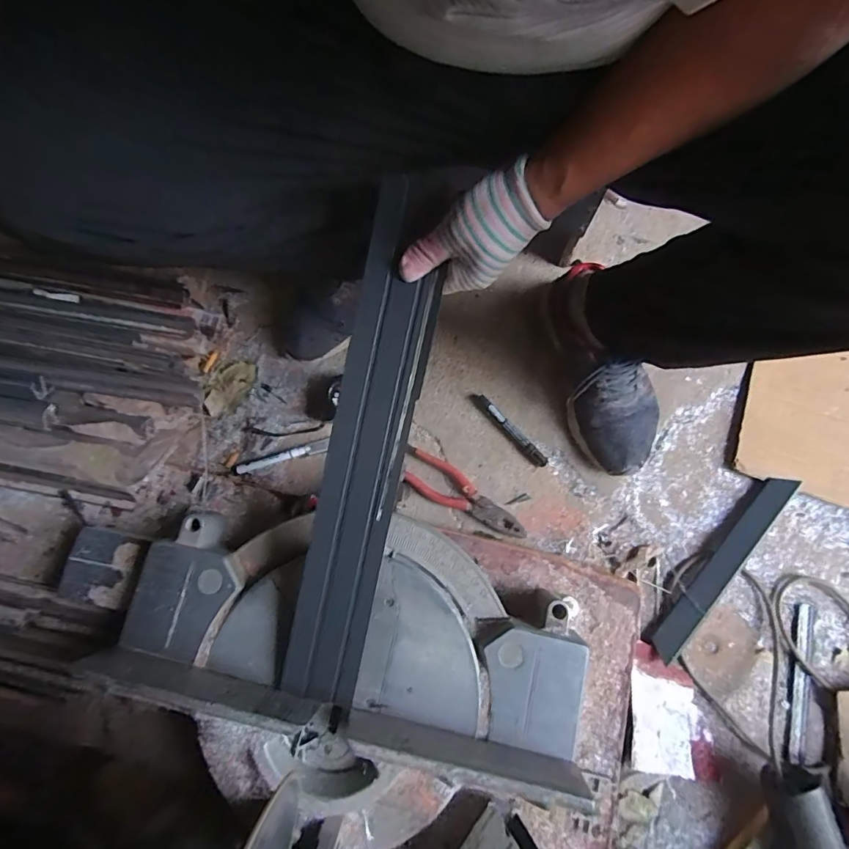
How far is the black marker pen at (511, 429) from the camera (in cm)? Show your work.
Opposite edges: (472, 394), (545, 466)
True span across the view ≈ 14.0 cm
Span in the image = √((545 − 472)² + (466 − 394)²) = 103 px
Focal length ≈ 460 px
Depth = focal length × true span ÷ span in the image = 460 × 14.0 ÷ 103 = 62.5 cm
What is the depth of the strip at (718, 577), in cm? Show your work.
Opposite edges: (784, 479), (657, 655)
True span across the view ≈ 27.0 cm
Span in the image = √((784 − 657)² + (655 − 479)²) = 217 px
Depth = focal length × true span ÷ span in the image = 460 × 27.0 ÷ 217 = 57.2 cm
